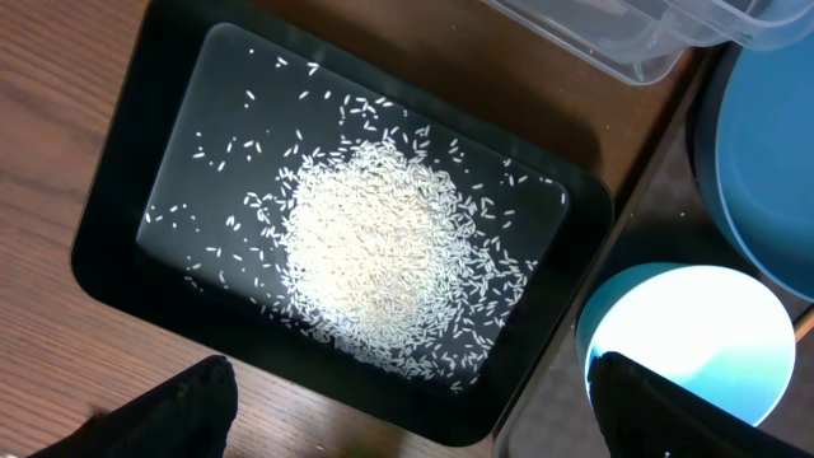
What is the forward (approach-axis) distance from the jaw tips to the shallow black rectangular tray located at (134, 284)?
0.148 meters.

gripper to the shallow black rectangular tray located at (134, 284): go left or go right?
Left.

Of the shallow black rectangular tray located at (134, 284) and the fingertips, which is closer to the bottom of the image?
The fingertips.

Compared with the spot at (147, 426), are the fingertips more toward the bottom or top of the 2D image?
Top.

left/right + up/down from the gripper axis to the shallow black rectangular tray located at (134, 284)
0.176 meters left and 0.074 meters down.

